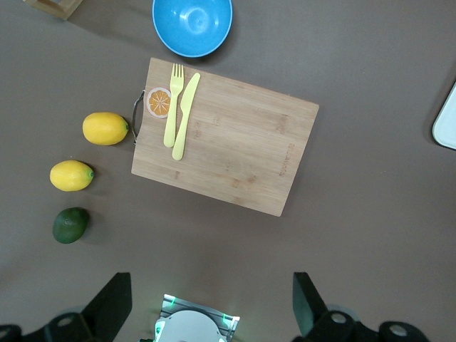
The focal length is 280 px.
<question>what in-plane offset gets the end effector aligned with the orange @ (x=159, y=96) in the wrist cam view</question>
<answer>Left 12.7 centimetres; up 17.9 centimetres.</answer>
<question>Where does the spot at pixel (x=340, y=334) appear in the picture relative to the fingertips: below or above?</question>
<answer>Below.</answer>
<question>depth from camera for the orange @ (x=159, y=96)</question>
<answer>53.1 centimetres.</answer>
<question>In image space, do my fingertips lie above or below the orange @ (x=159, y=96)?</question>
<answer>Below.</answer>
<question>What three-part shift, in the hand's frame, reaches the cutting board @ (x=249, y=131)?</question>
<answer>Right 4.7 centimetres; up 11.2 centimetres; forward 38.4 centimetres.</answer>
